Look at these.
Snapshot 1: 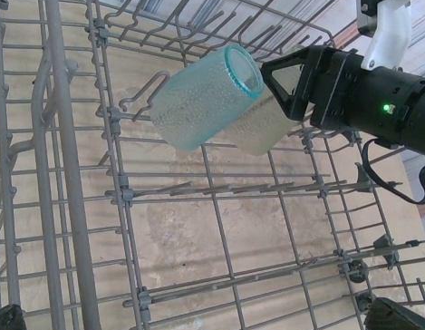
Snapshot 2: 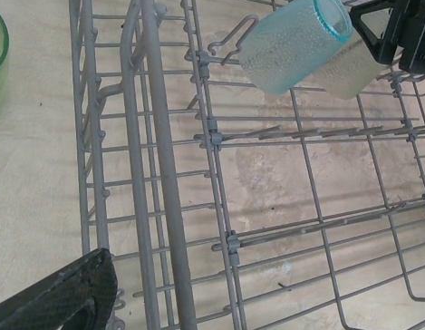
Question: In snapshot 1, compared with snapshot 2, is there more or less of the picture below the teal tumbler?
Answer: less

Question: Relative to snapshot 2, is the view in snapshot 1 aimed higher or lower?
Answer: higher

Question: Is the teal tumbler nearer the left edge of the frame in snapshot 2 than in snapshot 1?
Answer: no

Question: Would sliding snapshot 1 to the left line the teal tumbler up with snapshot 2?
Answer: no

